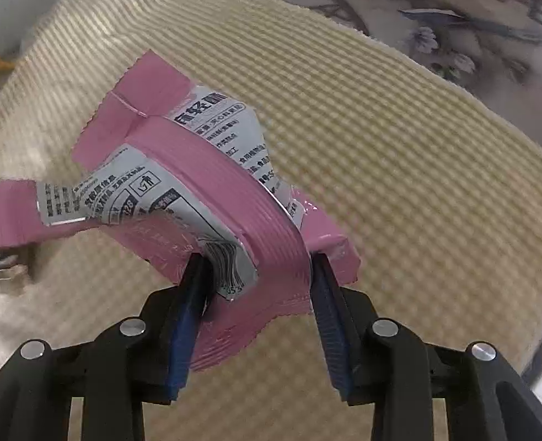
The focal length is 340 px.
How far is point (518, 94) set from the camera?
264 mm

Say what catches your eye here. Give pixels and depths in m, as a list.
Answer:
- crumpled pink wrapper [191,163]: 0.103 m

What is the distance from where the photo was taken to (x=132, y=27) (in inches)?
15.15

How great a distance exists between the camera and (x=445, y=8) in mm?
330

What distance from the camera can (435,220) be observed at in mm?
228

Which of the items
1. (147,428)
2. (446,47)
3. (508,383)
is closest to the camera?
(508,383)

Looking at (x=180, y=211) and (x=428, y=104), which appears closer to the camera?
(x=180, y=211)

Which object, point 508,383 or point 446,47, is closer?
point 508,383

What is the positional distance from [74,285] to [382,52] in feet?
1.185

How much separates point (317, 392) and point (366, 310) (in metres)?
0.134

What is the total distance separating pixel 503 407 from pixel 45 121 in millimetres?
456

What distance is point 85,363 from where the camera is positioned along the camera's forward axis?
0.071 meters

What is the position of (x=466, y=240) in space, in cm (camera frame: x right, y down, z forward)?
(14.2, 1.8, 21.8)

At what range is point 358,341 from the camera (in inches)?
3.15

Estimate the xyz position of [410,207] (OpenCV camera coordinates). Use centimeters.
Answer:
(10.3, -0.7, 23.5)

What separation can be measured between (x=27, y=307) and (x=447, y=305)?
337 mm

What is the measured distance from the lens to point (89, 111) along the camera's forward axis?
12.75 inches

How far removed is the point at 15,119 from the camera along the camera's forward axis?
13.72 inches
